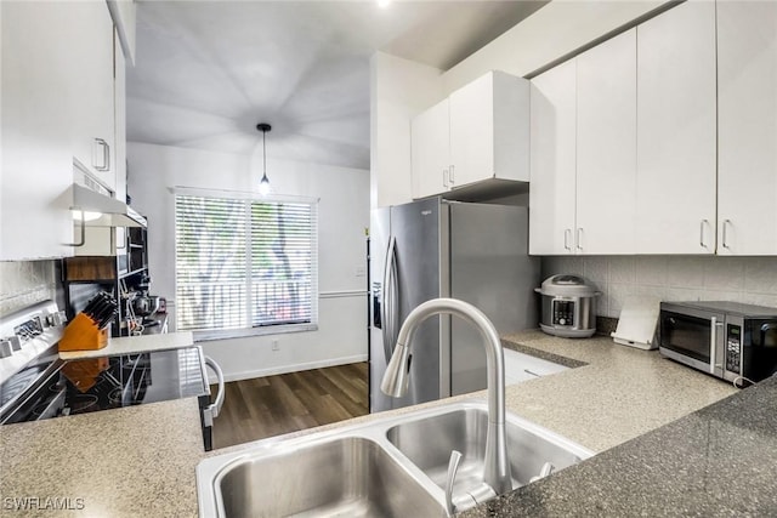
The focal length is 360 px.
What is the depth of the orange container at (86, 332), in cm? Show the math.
Edges: (58, 341), (108, 341)
Actual size ≈ 22.8 cm
Size in pixels = 108 - 58 = 50 px
Depth = focal length × actual size / size in pixels = 360 × 22.8 / 50 = 164.2 cm
